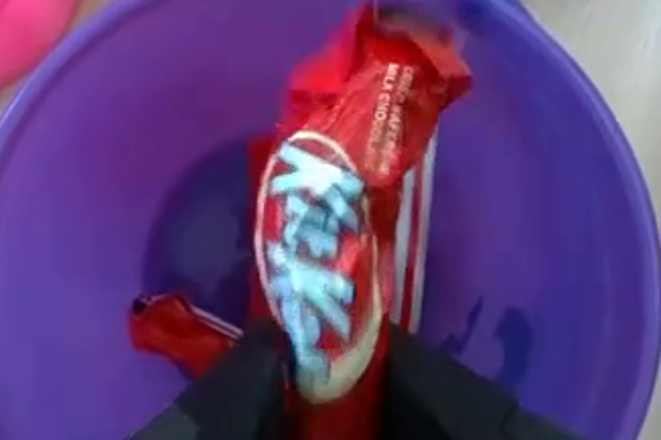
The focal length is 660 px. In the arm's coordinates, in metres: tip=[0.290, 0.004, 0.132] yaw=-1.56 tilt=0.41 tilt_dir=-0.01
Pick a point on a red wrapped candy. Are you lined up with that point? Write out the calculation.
Red wrapped candy: pixel (331, 238)
Spot straight below the gripper: (326, 347)
Offset right in the picture ≈ -0.002 m
Offset up in the picture ≈ 0.017 m
Picture right, in the arm's axes = (cos(yaw), sin(yaw)) = (cos(-1.56), sin(-1.56)) = (0.011, -1.000)
Picture up, in the arm's axes = (-sin(yaw), cos(yaw)) = (1.000, 0.011)
Move = offset right · picture right + offset up · picture up = -0.002 · (0.011, -1.000) + 0.017 · (1.000, 0.011) = (0.017, 0.002) m
Target = tip + move = (0.290, 0.004) + (0.017, 0.002) = (0.307, 0.006) m
Distance to move = √(0.017² + 0.002²) = 0.017 m
Lined up (within 0.02 m)? 0.017 < 0.02, so yes
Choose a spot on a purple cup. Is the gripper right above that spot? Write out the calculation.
Purple cup: pixel (27, 167)
Spot straight below the gripper: (326, 347)
Offset right in the picture ≈ -0.062 m
Offset up in the picture ≈ 0.035 m
Picture right, in the arm's axes = (cos(yaw), sin(yaw)) = (cos(-1.56), sin(-1.56)) = (0.011, -1.000)
Picture up, in the arm's axes = (-sin(yaw), cos(yaw)) = (1.000, 0.011)
Move = offset right · picture right + offset up · picture up = -0.062 · (0.011, -1.000) + 0.035 · (1.000, 0.011) = (0.034, 0.062) m
Target = tip + move = (0.290, 0.004) + (0.034, 0.062) = (0.324, 0.066) m
Distance to move = √(0.034² + 0.062²) = 0.071 m
Lined up (within 0.02 m)? 0.071 ≥ 0.02, so no
